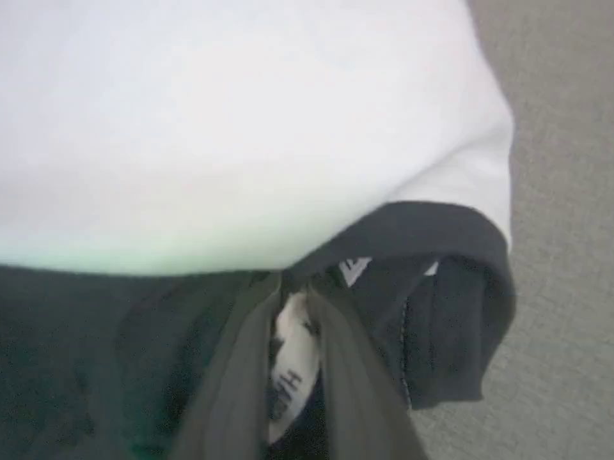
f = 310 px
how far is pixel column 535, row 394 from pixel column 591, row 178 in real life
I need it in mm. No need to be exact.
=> 86mm
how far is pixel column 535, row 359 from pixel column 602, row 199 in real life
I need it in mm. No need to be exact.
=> 68mm
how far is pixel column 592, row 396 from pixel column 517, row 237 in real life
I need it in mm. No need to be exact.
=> 58mm
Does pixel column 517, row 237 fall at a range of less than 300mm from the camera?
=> yes
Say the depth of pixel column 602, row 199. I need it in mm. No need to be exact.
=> 127mm
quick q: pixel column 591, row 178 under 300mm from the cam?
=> yes
